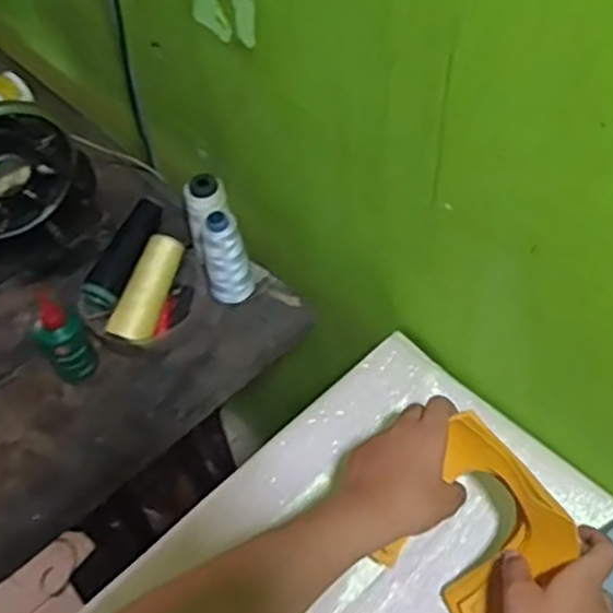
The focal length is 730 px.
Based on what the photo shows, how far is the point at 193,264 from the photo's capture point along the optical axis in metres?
0.779

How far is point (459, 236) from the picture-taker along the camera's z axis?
0.592m

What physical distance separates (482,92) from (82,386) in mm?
491

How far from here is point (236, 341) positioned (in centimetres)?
76.1

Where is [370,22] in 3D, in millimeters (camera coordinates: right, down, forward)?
(48, -209, 522)

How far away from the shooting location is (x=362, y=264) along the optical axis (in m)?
0.735

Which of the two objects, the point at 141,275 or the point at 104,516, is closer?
the point at 141,275

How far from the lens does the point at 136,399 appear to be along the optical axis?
723mm

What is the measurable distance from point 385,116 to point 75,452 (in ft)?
1.352

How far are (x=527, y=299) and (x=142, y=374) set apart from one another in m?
0.386

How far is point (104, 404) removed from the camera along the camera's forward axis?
2.384 feet

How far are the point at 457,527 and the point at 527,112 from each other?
1.177 feet

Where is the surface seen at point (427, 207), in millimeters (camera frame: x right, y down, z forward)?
(102, -84, 600)

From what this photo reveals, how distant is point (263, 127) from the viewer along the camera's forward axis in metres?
0.755

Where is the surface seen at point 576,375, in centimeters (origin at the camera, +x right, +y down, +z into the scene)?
(22.0, 5.5, 58.5)

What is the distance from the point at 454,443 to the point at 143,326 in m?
0.330

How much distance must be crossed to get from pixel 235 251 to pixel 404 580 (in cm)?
34.2

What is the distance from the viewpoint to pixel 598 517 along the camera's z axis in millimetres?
618

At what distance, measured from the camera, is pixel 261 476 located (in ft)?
2.195
